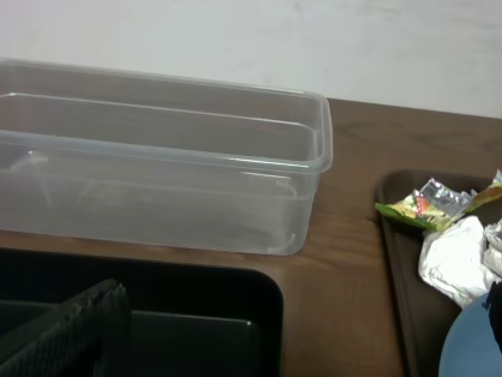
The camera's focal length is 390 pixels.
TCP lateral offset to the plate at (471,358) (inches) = right by 4.0
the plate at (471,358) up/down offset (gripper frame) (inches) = down by 5.5
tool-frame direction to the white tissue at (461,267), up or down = down
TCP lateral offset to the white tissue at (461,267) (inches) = right by 4.8
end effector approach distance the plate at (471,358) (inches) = 3.5
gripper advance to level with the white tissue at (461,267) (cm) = 16.8
